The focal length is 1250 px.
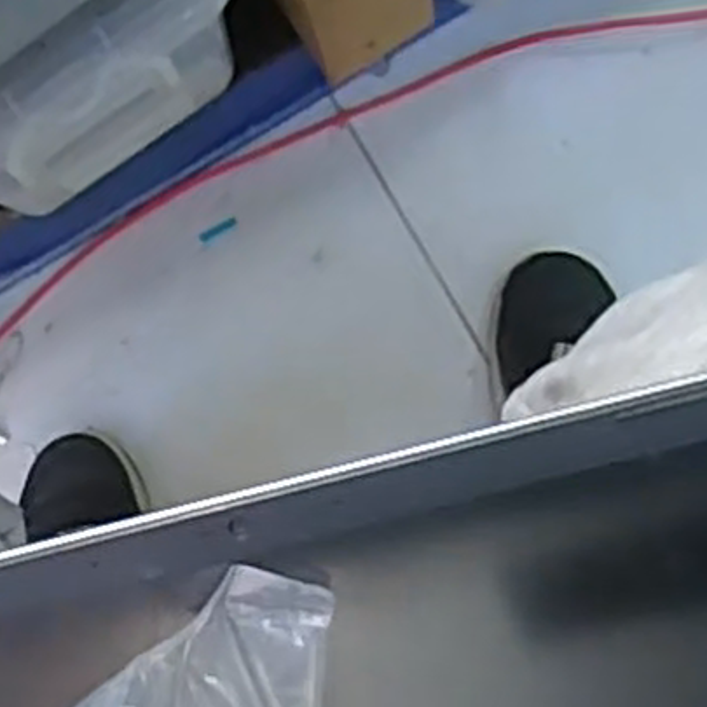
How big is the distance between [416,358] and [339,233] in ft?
0.38

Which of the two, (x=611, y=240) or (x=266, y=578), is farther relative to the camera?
(x=611, y=240)

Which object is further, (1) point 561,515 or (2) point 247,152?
(2) point 247,152

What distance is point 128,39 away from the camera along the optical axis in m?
0.66

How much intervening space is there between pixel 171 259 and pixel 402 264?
7.27 inches

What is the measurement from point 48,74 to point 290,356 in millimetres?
401

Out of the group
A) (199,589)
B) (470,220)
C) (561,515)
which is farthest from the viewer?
(470,220)

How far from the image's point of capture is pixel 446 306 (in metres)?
0.99

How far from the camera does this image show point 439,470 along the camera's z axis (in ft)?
0.87

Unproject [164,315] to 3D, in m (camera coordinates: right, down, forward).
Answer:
(-0.153, -0.031, 1.009)

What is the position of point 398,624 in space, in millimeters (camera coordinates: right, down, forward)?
(17, 102, 470)

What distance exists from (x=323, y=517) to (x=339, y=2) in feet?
1.77

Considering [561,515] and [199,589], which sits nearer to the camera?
[199,589]

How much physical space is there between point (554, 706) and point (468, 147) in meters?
0.60

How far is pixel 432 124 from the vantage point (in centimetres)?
99.0

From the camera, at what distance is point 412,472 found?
266mm

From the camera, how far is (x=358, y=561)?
477 millimetres

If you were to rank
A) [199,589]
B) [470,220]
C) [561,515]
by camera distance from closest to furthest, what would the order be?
[199,589] < [561,515] < [470,220]

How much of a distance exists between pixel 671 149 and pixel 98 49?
53.5 cm

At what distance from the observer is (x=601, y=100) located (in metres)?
1.01

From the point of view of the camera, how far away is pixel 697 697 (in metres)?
0.44

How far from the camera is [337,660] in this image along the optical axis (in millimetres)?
463

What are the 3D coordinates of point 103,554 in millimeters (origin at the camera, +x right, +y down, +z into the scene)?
(-53, 43, 260)
